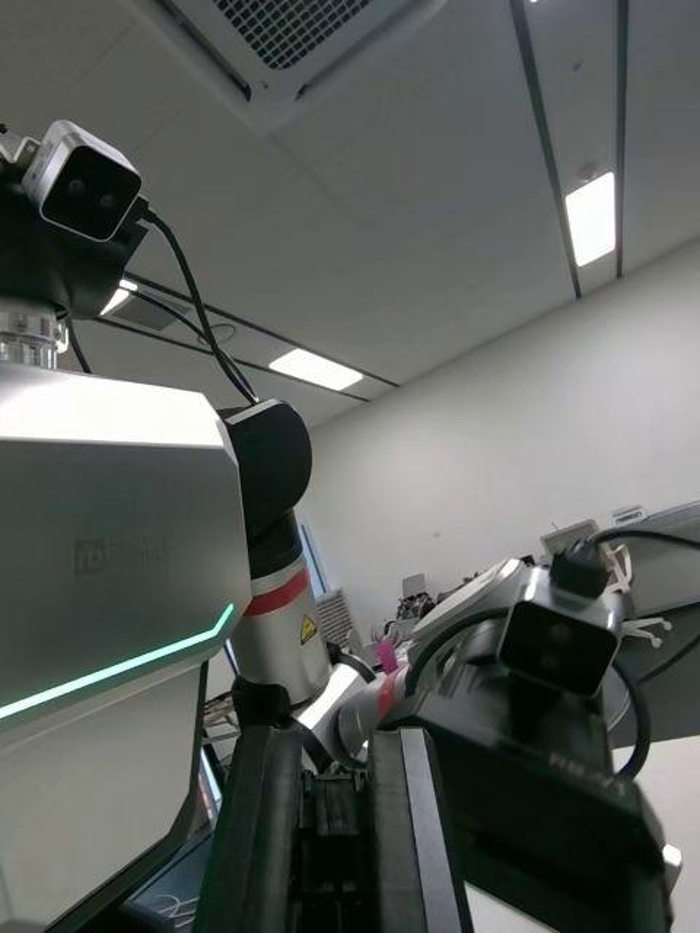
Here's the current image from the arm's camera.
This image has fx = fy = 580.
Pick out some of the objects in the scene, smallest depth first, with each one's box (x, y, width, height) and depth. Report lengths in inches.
white ceiling air conditioner: [124, 0, 321, 133], 70.6 in
pink object: [375, 639, 23, 35], 100.8 in
rectangular ceiling light: [566, 172, 49, 95], 140.3 in
white monitor: [540, 519, 59, 39], 158.2 in
rectangular ceiling light: [270, 348, 92, 43], 175.2 in

